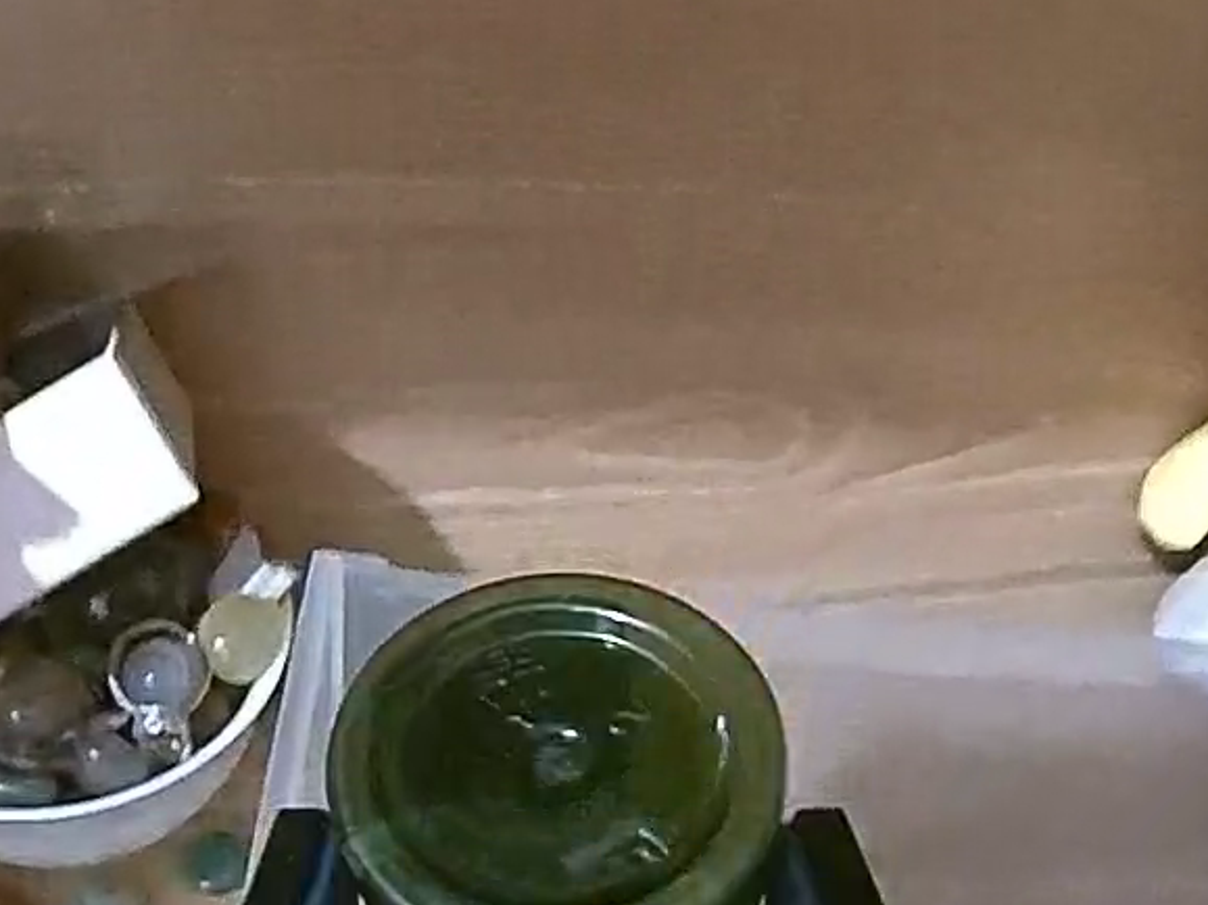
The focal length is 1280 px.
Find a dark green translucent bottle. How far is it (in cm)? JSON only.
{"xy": [562, 762], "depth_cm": 11.7}
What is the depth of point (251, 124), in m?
0.267
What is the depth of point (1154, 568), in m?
0.417
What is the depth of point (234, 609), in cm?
26.4
